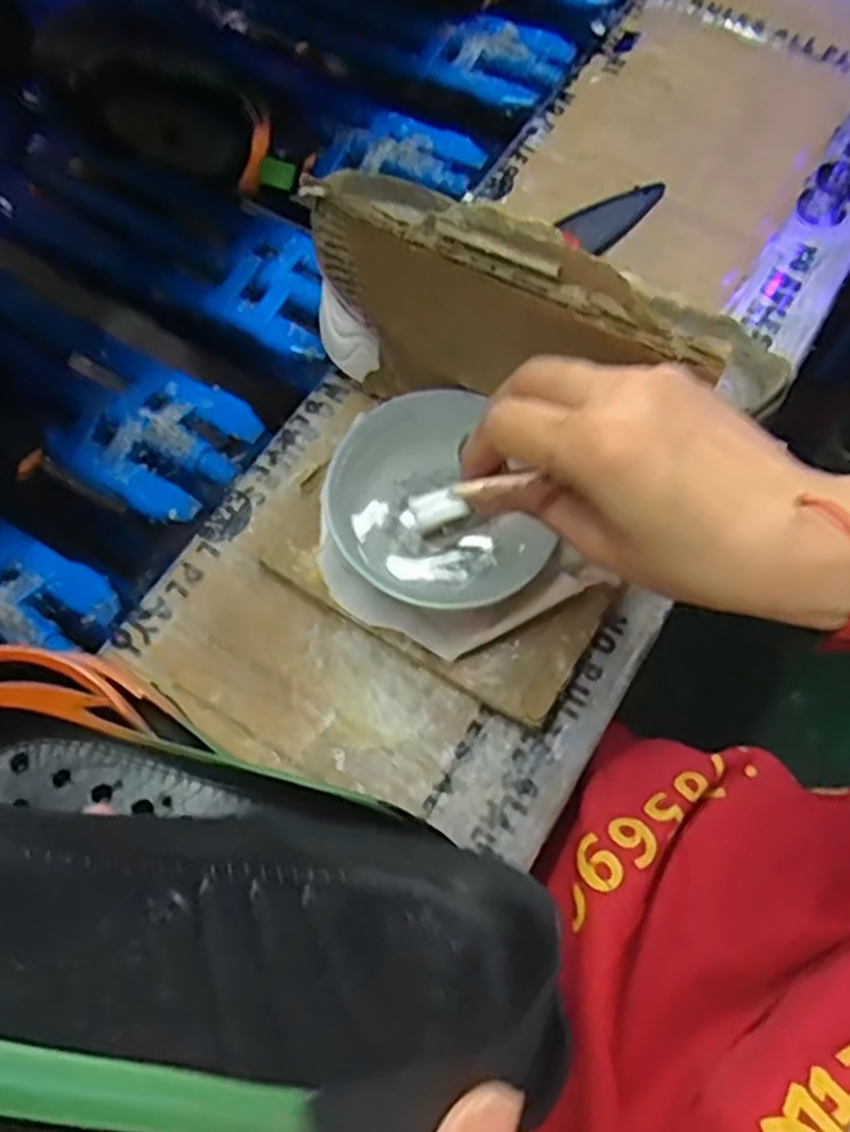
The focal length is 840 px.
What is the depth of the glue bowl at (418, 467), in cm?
42.0
